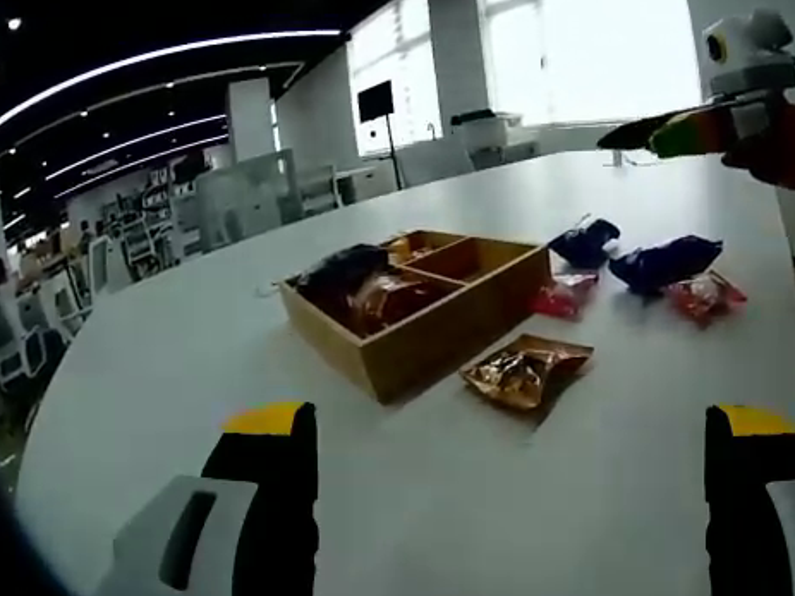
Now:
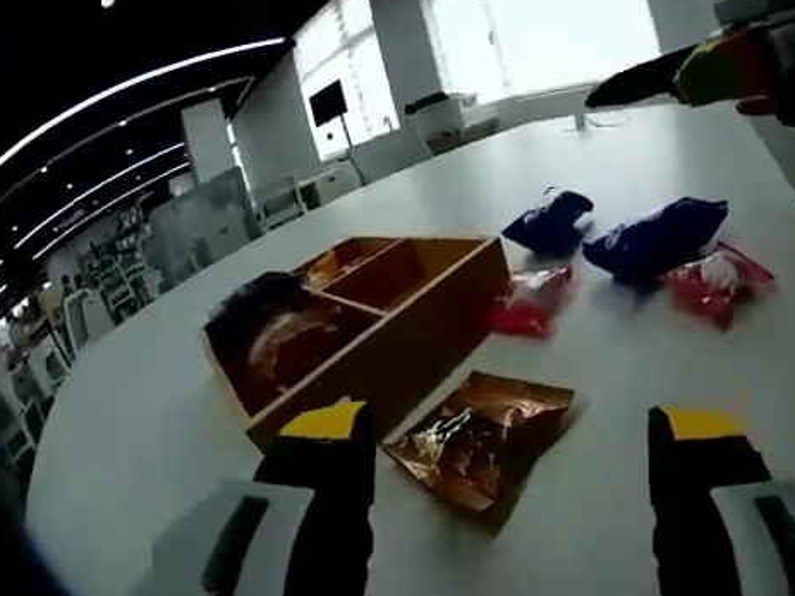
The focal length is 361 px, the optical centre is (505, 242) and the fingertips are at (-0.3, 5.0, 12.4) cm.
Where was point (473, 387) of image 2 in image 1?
[524, 342]
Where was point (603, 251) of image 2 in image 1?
[623, 266]
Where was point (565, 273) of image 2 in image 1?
[593, 279]
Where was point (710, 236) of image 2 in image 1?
[705, 266]
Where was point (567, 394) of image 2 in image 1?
[589, 349]
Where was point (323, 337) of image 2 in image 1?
[414, 296]
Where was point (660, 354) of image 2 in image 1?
[655, 339]
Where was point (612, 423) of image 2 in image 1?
[618, 373]
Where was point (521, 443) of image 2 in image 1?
[557, 375]
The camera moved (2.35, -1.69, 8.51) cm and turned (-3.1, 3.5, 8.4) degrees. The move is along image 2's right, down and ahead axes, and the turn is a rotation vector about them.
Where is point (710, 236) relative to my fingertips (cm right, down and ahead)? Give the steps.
Same point in image 1: (705, 266)
Lens distortion: too large to triangulate
Depth ~ 23.8 cm
Right of the camera ~ 15.3 cm
Down from the camera ~ -0.5 cm
Offset = (right, down, depth) - fingertips = (15.3, -0.5, 23.8) - (-0.3, 5.0, 12.4) = (15.6, -5.5, 11.4) cm
If I closed now, would that point be between the fingertips? no
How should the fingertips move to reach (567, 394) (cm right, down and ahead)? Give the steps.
Same point in image 1: (589, 349)
Lens distortion: small
Corrected for the turn = (589, 349) rotated by (3.1, -3.5, -8.4) degrees = (578, 315)
Parallax in y = 315 - 394 = -79 px
Pixels from centre = 315 - 242 = 73 px
Depth = (focal length * move down - pixels from centre * move ahead) / parallax = (361 * (-1.69) - 73 * 8.51) / (-79) = (-610.09 - 621.23) / (-79) = -1231.32 / (-79) = 15.6 cm
Right of the camera ~ 2.9 cm
Down from the camera ~ 7.1 cm
Offset = (right, down, depth) - fingertips = (2.9, 7.1, 15.6) - (-0.3, 5.0, 12.4) = (3.2, 2.1, 3.2) cm
If I closed now, would that point be between the fingertips? no
